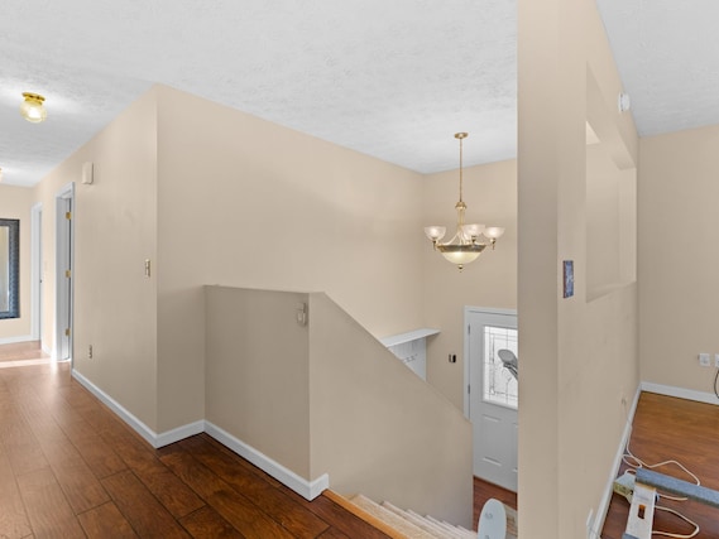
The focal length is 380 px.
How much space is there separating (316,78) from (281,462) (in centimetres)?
250

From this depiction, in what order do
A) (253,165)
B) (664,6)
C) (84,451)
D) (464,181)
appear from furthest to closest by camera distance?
1. (464,181)
2. (253,165)
3. (84,451)
4. (664,6)

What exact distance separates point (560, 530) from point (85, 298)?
4.08m

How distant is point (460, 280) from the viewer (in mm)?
5272

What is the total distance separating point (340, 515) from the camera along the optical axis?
1965 mm

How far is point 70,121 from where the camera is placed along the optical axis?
10.8 ft

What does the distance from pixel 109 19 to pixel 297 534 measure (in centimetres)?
275

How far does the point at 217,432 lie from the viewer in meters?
2.71

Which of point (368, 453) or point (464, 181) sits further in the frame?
point (464, 181)

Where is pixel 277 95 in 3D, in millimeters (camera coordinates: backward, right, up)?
(-2899, -623, 1319)

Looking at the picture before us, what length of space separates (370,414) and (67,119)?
136 inches

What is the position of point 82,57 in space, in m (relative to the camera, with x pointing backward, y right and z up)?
(-2.32, -1.69, 1.29)

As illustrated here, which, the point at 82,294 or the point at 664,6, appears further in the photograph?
the point at 82,294

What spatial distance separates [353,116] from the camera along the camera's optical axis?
3388 millimetres

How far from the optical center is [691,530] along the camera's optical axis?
6.65 ft

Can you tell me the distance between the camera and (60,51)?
7.39 feet

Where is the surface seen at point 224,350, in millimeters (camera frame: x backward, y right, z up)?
(-2689, -952, -568)

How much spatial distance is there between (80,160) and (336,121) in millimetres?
2725

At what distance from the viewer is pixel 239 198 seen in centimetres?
314

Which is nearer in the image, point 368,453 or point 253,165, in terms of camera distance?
point 368,453

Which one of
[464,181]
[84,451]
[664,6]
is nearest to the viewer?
[664,6]

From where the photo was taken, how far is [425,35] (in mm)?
2197

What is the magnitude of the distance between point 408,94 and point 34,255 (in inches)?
237
